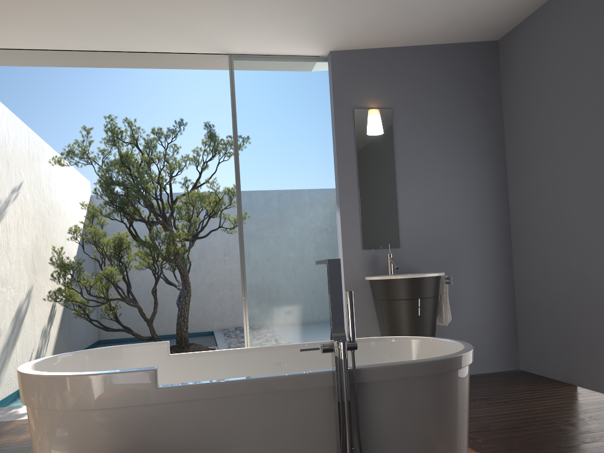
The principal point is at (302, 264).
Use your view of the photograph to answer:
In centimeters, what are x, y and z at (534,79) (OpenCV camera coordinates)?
(201, -160, 450)

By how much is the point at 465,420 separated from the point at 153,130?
575cm

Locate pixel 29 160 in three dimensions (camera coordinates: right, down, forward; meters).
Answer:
(-3.27, -1.25, 6.26)

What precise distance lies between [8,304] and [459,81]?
196 inches

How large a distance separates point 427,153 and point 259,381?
3.42 m

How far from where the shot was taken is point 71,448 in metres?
1.98

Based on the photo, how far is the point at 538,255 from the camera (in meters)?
4.58

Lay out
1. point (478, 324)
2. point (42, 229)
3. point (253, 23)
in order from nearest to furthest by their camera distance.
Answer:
point (253, 23)
point (478, 324)
point (42, 229)

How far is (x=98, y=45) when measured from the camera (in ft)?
14.0

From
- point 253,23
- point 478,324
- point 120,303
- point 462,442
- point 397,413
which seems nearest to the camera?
point 397,413

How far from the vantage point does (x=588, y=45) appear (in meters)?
3.88

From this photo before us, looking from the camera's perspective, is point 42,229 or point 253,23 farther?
point 42,229

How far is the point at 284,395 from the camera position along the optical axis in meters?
2.08

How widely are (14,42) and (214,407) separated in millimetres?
3688

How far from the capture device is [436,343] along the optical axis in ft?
9.28

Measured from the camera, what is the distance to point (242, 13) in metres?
3.89

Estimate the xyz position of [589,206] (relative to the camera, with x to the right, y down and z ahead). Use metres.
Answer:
(2.18, -0.44, 3.96)

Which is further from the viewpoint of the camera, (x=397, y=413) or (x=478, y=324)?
(x=478, y=324)

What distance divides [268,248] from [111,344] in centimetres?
605

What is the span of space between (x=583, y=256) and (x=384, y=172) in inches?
69.4

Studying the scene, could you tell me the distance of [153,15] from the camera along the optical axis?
3837 millimetres

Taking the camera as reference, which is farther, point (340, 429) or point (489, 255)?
point (489, 255)

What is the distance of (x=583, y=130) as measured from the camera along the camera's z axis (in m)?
3.98
